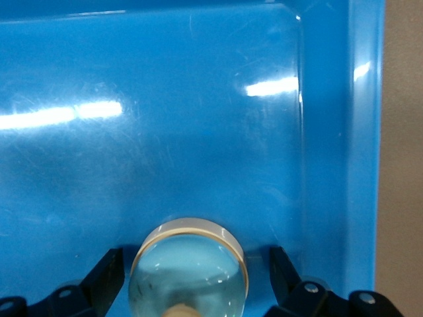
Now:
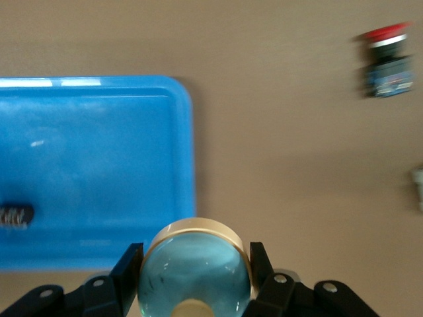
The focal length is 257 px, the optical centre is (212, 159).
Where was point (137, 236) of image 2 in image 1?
out of view
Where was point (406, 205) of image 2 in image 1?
out of view
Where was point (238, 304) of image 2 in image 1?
moved
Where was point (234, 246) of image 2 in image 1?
moved
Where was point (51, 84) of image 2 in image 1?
out of view
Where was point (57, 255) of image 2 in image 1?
out of view
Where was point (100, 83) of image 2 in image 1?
out of view
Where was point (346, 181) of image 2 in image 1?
out of view
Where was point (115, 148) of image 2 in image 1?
[152, 148]
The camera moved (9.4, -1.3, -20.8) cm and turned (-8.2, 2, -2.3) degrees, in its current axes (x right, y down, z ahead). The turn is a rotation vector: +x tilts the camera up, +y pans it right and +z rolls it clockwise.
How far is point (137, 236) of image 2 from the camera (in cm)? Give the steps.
In image 1: out of view, so can't triangulate
Depth by eye ≈ 38.2 cm
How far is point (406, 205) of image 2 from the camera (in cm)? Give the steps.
In image 1: out of view, so can't triangulate
Depth by eye ≈ 37.6 cm
